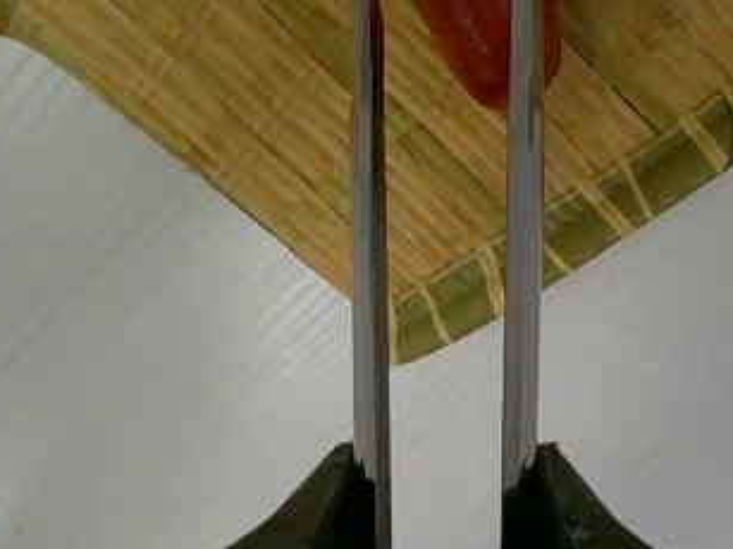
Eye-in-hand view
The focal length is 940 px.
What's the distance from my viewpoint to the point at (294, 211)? 22.6 cm.
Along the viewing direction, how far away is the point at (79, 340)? 27.1 cm.
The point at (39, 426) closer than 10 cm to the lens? No.
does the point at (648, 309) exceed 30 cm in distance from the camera No.
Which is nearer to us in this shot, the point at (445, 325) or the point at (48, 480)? The point at (445, 325).
